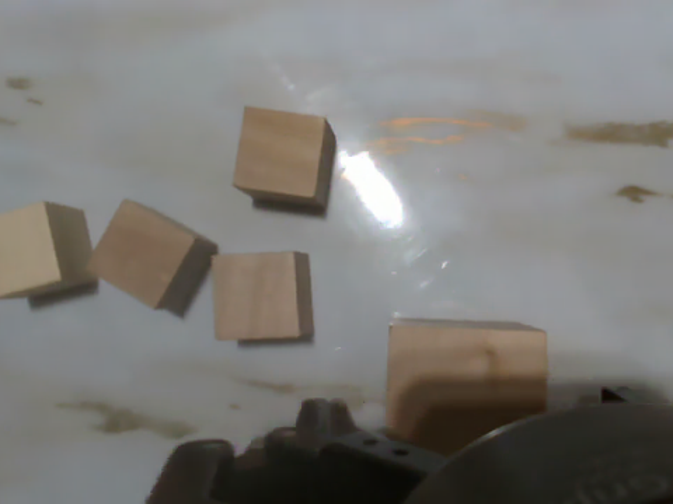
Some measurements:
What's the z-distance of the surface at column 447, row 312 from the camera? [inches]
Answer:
9.3in
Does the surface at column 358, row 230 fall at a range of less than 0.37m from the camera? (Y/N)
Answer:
Y
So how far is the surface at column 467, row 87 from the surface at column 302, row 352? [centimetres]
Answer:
12.0cm
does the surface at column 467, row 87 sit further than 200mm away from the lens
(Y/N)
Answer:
Y
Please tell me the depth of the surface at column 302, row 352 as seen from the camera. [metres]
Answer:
0.241m
